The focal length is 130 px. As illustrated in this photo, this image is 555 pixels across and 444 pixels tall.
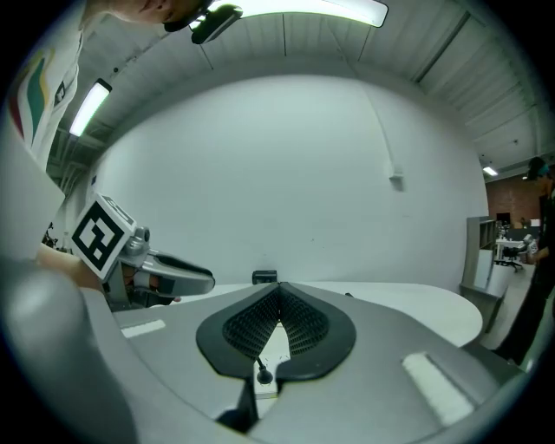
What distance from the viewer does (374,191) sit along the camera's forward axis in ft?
1.956

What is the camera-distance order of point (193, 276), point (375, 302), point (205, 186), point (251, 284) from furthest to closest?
point (205, 186) → point (251, 284) → point (375, 302) → point (193, 276)

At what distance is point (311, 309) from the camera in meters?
0.068

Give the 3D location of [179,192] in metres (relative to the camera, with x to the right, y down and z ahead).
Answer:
(-0.620, -0.169, 0.705)

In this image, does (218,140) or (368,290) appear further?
(218,140)

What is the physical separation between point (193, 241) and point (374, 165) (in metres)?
1.114

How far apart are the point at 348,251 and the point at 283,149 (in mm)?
626

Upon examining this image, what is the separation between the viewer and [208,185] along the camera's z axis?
68.4 centimetres

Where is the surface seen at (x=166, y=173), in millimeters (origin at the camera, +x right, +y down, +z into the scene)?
(-789, -324, 726)

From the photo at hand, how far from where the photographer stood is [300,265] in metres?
0.621

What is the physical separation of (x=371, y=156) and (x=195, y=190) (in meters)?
1.036

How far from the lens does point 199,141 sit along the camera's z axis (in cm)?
70.9

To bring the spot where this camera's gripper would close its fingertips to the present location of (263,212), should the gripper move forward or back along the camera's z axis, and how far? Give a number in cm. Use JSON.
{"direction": "forward", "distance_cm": 54.1}

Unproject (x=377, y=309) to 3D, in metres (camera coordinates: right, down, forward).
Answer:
(0.056, 0.051, 0.054)

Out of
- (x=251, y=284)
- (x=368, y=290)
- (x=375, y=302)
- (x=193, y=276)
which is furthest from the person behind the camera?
(x=251, y=284)

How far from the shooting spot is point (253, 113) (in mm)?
679

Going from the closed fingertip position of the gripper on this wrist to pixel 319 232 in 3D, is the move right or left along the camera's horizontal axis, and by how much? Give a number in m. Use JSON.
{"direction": "right", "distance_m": 0.209}

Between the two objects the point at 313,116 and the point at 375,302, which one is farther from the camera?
the point at 313,116

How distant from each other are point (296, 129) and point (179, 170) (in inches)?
30.72

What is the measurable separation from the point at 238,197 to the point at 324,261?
550mm

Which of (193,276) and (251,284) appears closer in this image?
(193,276)

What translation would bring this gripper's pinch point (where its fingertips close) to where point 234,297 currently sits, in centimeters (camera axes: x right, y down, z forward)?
(-2.2, 0.0, -2.9)

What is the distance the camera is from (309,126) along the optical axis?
64.3 centimetres

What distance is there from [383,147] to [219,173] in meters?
0.975

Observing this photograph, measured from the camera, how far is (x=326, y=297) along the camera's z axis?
0.076 meters

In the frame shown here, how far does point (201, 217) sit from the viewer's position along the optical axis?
680 mm

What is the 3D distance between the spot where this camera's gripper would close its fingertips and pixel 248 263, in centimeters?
58.5
